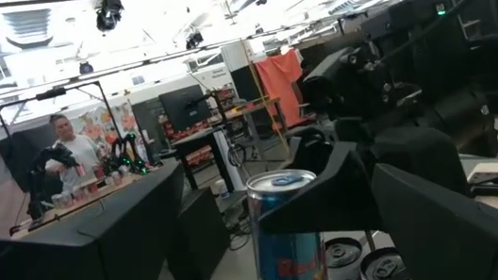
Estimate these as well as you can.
Which horizontal direction, as seen in the wrist camera image, should the can @ x=385, y=275 be moved so it's aligned with the gripper? Format: JSON
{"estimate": "left"}
So in this shot, is the can @ x=385, y=275 right or left of the blue canned beverage @ x=289, y=255? Format: JSON
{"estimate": "right"}
Which vertical direction in the image leads the gripper toward the blue canned beverage @ x=289, y=255? Format: JSON
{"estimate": "down"}
